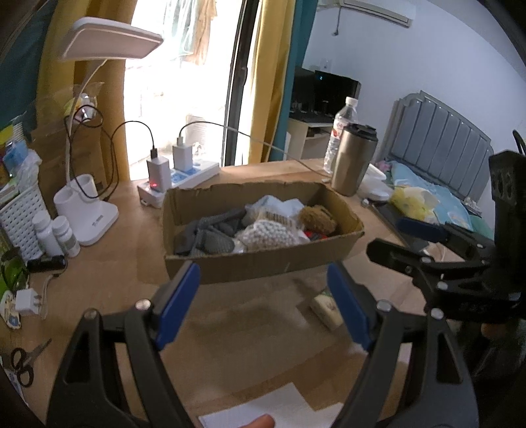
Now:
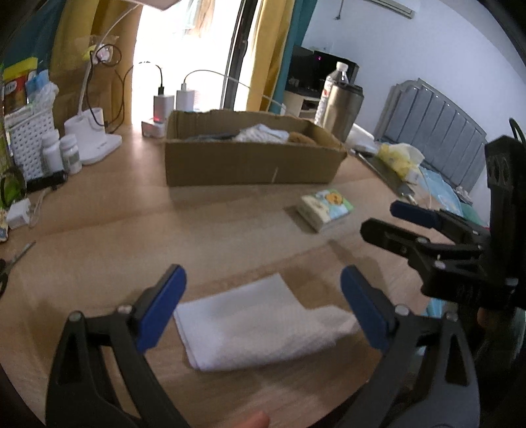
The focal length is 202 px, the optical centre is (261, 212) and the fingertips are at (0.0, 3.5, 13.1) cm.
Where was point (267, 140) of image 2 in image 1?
[276, 237]
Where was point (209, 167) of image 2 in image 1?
[216, 272]
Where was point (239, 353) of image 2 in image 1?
out of view
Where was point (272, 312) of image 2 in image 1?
[285, 417]
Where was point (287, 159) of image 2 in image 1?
[300, 255]
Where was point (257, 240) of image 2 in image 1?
[270, 350]
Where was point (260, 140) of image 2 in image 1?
[270, 238]
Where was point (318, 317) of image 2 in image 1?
[326, 416]
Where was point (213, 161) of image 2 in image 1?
[219, 268]
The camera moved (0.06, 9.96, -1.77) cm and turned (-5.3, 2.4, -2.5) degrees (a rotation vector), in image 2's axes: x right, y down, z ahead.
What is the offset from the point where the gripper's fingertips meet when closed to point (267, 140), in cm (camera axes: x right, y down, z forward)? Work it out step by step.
Match in image 1: (276, 237)
Lens distortion: small
Corrected for the turn = (276, 237) rotated by (5.3, -2.4, 2.5) degrees = (267, 219)
Parallax in y = 219 - 140 = 79 px
Pixels from centre = 219 - 212 = 7 px
Depth = (focal length * move down - pixels from centre * move ahead) / parallax = (202 * 9.96 - 7 * (-1.77)) / 79 = (2011.92 - (-12.39)) / 79 = 2024.31 / 79 = 25.6 cm
Right of the camera: about 0.8 cm
Down from the camera: about -9.6 cm
From the fingertips = (right, down, depth) - fingertips = (0.8, -9.6, 25.6) - (0.0, 3.5, 13.1) = (0.8, -13.1, 12.5) cm
Is that point where the fingertips would close? no
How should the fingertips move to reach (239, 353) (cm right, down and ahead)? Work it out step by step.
Match in image 1: out of view, so can't triangulate
Depth by eye: about 11.4 cm
Right of the camera: about -1.5 cm
Down from the camera: about 9.7 cm
From the fingertips = (right, down, depth) - fingertips = (-1.5, 9.7, 11.4) - (0.0, 3.5, 13.1) = (-1.5, 6.2, -1.7) cm
Is that point where the fingertips would close? no
